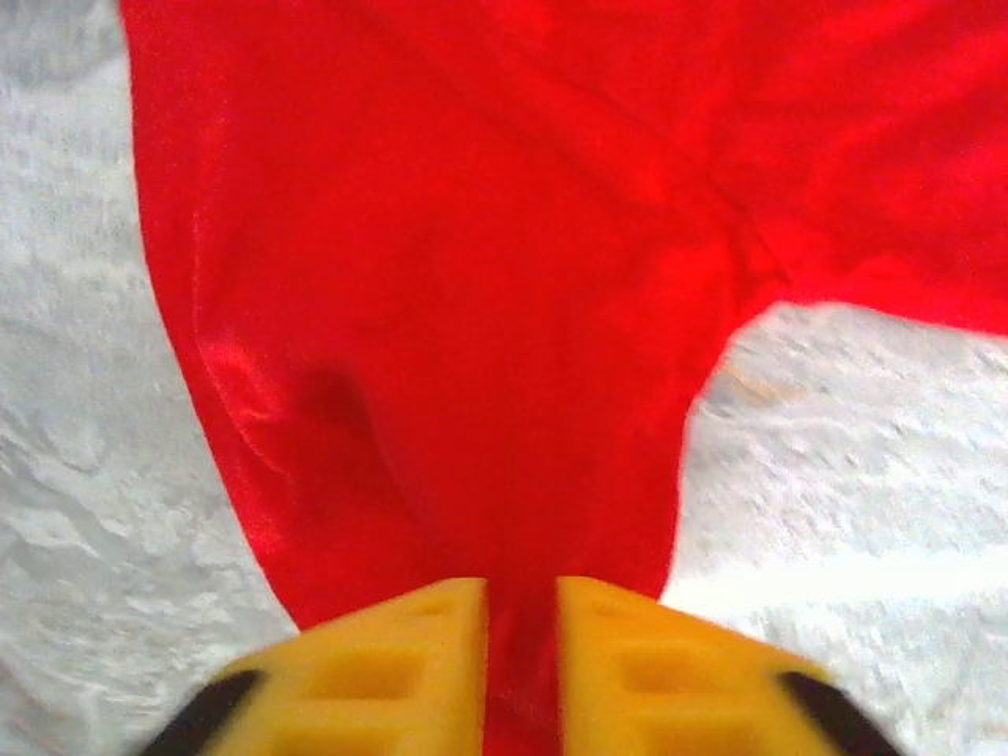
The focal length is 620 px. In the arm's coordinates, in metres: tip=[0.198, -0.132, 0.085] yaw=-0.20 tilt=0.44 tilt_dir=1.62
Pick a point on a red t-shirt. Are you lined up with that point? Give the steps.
Red t-shirt: pixel (473, 284)
Where the gripper would land: (551, 508)
Gap right in the image ~ -0.019 m
Gap up in the image ~ 0.058 m
Image right, in the arm's axes = (cos(yaw), sin(yaw)) = (cos(-0.20), sin(-0.20)) = (0.980, -0.199)
Image up, in the arm's axes = (-sin(yaw), cos(yaw)) = (0.199, 0.980)
Move = gap right * image right + gap up * image up = -0.019 * (0.980, -0.199) + 0.058 * (0.199, 0.980) = (-0.007, 0.061) m
Goal = tip + move = (0.198, -0.132) + (-0.007, 0.061) = (0.191, -0.071) m
Length of the move = sqrt((-0.007)**2 + 0.061**2) = 0.061 m
Lined up (within 0.02 m)? 0.061 >= 0.02, so no
